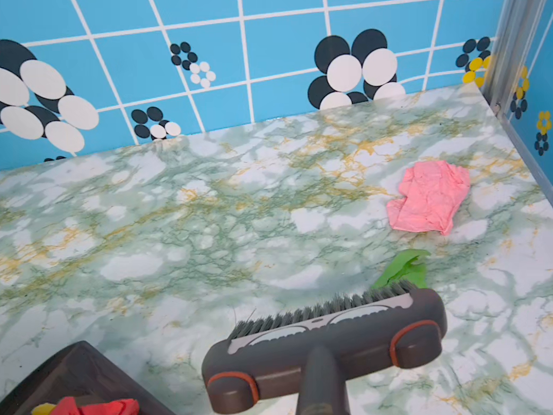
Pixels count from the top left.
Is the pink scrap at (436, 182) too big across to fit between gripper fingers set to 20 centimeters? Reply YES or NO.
NO
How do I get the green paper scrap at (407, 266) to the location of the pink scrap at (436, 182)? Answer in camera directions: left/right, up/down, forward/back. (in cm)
4.5 centimeters right; 9.7 centimeters up; 4.0 centimeters forward
